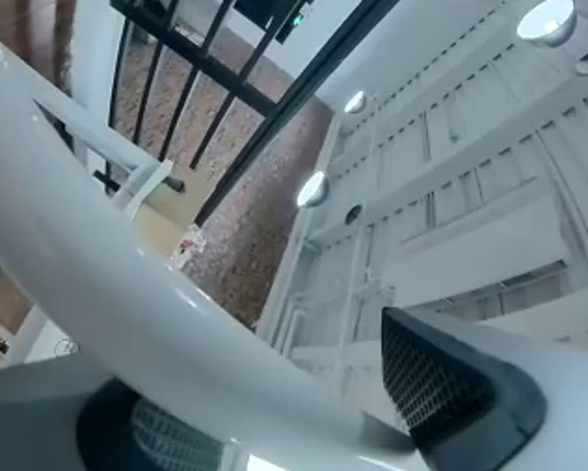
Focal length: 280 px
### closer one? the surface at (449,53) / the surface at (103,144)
The surface at (103,144)

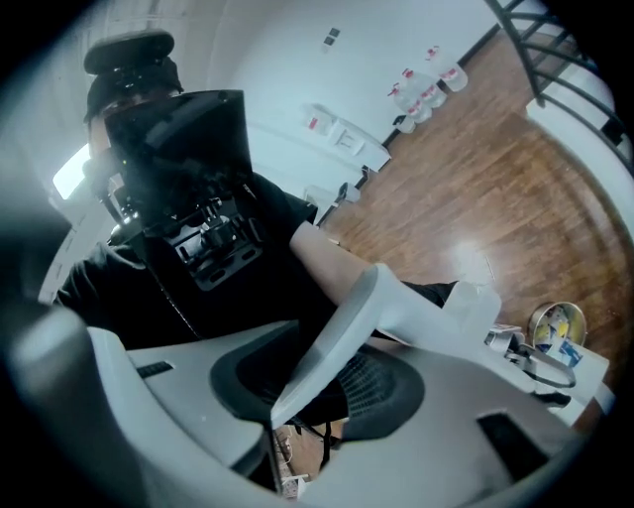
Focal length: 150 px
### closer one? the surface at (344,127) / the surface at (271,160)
The surface at (344,127)

